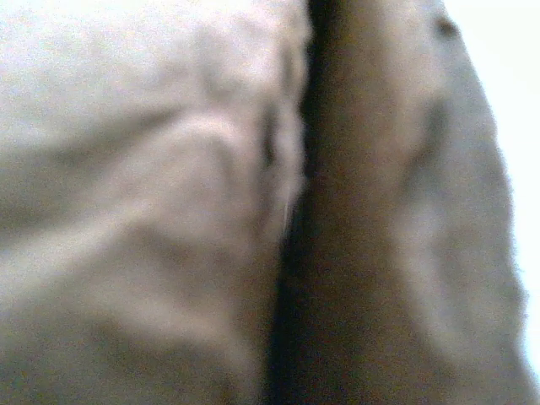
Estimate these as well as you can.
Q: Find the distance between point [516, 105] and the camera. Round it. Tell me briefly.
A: In this image, the depth of point [516, 105] is roughly 27 cm.
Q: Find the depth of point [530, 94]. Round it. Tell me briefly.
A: The depth of point [530, 94] is 28 cm.
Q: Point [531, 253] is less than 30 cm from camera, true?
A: Yes.
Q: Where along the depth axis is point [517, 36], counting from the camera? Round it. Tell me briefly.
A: Point [517, 36] appears at a camera distance of 31 cm.
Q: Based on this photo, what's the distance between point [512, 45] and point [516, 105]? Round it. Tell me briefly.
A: distance from point [512, 45] to point [516, 105] is roughly 9 cm
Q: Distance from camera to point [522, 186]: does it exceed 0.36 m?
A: No.
